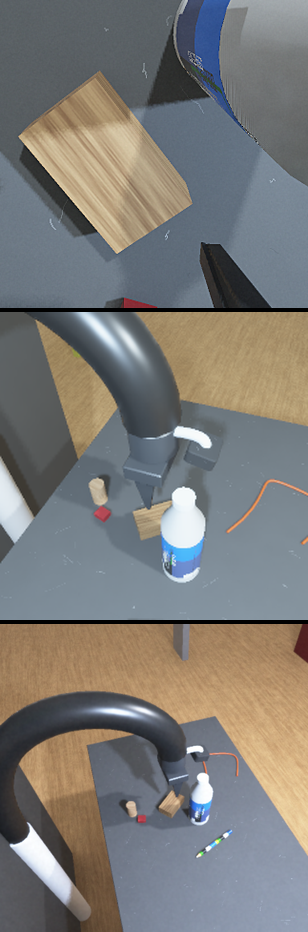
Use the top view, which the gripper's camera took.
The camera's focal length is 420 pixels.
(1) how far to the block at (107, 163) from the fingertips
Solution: My estimate: 76 mm.
